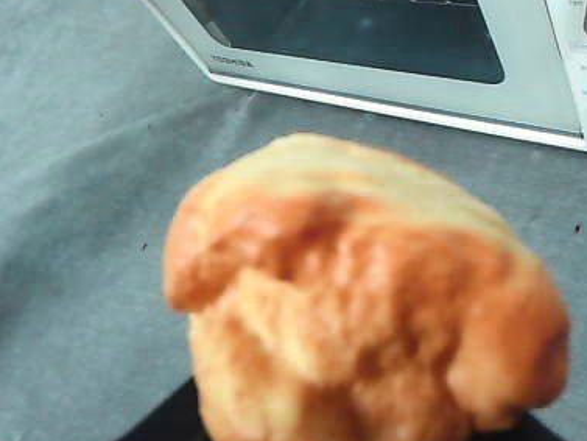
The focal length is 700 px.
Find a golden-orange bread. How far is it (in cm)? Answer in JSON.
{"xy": [376, 320], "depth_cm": 7.6}
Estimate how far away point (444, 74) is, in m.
0.383
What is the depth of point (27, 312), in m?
0.525
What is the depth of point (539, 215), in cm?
38.8
